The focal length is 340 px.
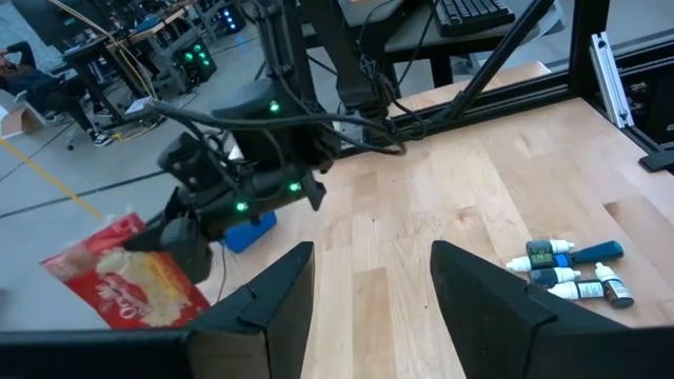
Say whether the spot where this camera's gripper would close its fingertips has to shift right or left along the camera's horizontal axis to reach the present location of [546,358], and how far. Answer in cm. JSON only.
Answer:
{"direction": "right", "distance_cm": 2.4}

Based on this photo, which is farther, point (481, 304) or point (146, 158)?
point (146, 158)

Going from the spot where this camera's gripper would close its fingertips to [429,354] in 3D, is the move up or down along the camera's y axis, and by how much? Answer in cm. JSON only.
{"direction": "down", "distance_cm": 15.0}

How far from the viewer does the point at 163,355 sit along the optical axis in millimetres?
35

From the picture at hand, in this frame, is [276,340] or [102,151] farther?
[102,151]

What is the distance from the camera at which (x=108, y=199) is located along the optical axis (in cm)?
280.7

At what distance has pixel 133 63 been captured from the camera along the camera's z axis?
12.593ft

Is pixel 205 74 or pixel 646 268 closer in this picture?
pixel 646 268

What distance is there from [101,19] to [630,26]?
184.02 inches

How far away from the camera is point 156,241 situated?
0.30 metres

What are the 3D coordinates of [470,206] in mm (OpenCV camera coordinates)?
(185, 20, 483)

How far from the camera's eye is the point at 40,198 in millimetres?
3271

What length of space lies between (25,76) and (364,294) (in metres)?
5.04

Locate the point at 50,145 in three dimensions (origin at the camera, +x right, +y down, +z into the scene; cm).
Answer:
(-384.8, -62.5, 448.0)

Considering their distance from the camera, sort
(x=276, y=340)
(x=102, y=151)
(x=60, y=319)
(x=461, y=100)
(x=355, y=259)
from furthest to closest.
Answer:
1. (x=102, y=151)
2. (x=60, y=319)
3. (x=461, y=100)
4. (x=355, y=259)
5. (x=276, y=340)

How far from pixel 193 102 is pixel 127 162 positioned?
3.297 ft

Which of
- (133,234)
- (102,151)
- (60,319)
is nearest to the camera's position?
(133,234)

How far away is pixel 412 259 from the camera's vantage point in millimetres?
449

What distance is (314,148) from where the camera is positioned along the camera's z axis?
0.38m

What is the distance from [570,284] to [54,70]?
16.716ft

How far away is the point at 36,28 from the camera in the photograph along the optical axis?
3.39m

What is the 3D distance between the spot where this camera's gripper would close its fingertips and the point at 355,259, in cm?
37.8

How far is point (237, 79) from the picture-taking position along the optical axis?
3.87 metres

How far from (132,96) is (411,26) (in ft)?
13.61

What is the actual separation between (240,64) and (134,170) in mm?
1978

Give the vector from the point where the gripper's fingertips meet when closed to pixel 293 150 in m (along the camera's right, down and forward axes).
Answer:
(-0.057, -0.063, 0.238)

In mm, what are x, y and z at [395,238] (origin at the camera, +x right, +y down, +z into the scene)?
(79, 65, 484)
